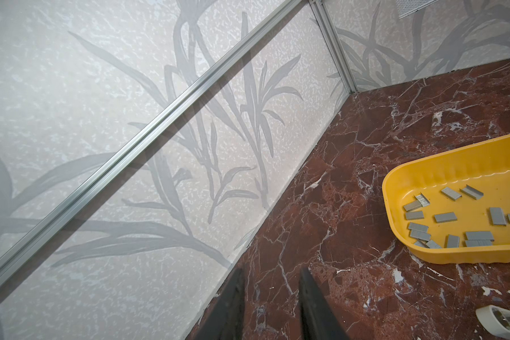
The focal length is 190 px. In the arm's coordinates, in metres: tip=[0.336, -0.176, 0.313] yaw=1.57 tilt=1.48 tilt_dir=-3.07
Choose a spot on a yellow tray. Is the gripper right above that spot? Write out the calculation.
Yellow tray: pixel (461, 167)
Spot straight below the gripper: below the image
Offset right in the image ~ 0.227 m
Offset up in the image ~ 0.227 m
Image right, in the arm's axes = (cos(yaw), sin(yaw)) = (cos(1.57), sin(1.57)) = (0.001, 1.000)
Image up, in the arm's axes = (-sin(yaw), cos(yaw)) = (-1.000, 0.001)
Move = offset right * image right + offset up * image up = 0.227 * (0.001, 1.000) + 0.227 * (-1.000, 0.001) = (-0.227, 0.227) m
New position = tip + move = (0.336, -0.176) + (-0.227, 0.227) = (0.109, 0.051) m
Length of the move = sqrt((-0.227)**2 + 0.227**2) = 0.321 m
Lined up (within 0.02 m)? 0.321 >= 0.02, so no
